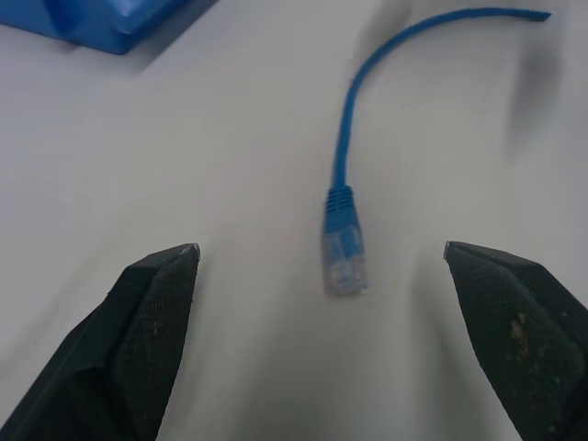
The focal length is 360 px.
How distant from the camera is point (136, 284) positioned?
2.79 inches

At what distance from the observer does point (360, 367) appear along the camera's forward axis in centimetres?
10.5

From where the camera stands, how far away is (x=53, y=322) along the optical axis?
11.5 centimetres

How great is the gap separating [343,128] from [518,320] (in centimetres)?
10.7

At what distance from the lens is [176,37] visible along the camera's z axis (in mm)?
209

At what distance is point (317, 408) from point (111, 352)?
6.3 cm

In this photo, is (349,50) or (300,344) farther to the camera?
(349,50)

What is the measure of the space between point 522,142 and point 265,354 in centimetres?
13.6

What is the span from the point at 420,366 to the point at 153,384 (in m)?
0.073

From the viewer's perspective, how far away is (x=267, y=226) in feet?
0.429

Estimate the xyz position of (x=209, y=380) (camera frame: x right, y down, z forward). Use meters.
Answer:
(-0.024, 0.045, 0.102)

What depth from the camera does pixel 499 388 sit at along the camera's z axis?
0.076 meters

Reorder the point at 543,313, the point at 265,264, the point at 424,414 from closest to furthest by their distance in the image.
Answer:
the point at 543,313
the point at 424,414
the point at 265,264

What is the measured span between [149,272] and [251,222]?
60mm

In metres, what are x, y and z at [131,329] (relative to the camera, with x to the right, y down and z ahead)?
(-0.028, 0.019, 0.062)

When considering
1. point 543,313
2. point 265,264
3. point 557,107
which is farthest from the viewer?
point 557,107

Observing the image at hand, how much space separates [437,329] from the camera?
10.9cm

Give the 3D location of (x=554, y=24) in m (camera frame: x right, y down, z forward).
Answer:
(0.147, -0.112, 0.201)

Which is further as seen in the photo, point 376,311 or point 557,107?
point 557,107

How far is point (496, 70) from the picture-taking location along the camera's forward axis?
0.590 feet

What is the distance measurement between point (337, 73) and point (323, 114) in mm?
32

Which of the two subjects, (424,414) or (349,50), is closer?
(424,414)

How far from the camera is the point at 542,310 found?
6.2 cm
